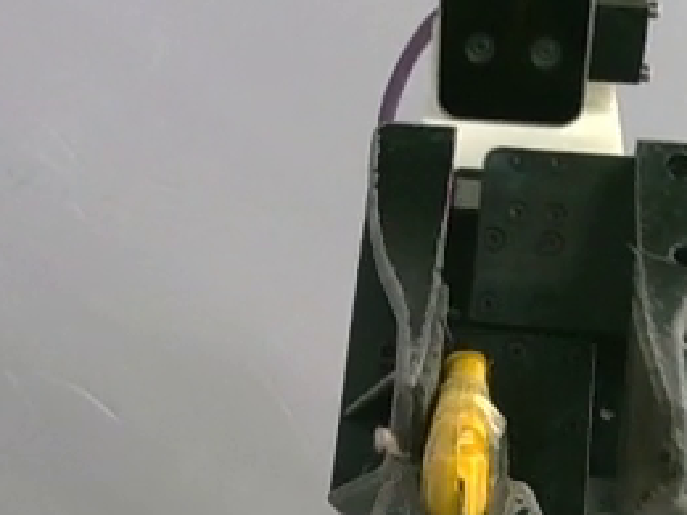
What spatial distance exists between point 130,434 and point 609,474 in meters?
0.681

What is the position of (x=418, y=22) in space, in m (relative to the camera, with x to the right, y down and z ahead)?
(0.058, -0.175, 0.801)

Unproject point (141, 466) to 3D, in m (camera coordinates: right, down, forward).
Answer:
(-0.167, 0.175, 0.879)

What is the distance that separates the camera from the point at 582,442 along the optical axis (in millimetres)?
244

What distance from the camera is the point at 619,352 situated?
0.254m

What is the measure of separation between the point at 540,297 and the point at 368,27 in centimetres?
58.0

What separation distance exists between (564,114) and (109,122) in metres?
0.614

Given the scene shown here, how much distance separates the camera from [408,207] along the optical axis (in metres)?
0.248

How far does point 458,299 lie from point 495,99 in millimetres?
65

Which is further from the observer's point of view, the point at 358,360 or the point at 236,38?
the point at 236,38

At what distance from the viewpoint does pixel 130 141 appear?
0.853 metres

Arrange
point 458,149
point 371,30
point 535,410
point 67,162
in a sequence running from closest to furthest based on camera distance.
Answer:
1. point 535,410
2. point 458,149
3. point 371,30
4. point 67,162

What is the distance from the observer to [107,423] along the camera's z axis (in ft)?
2.885

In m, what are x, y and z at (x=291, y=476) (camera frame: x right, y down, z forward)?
(-0.042, 0.183, 0.863)

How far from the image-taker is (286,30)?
0.820 meters

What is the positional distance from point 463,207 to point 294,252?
1.874 feet

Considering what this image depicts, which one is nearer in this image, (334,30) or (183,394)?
(334,30)

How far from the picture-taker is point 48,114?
2.827 ft

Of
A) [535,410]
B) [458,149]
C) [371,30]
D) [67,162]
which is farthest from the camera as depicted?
[67,162]

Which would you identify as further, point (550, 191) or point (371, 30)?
point (371, 30)

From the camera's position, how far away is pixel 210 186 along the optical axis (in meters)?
0.846

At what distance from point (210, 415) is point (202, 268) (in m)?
0.122

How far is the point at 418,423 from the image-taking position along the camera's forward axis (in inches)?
6.87
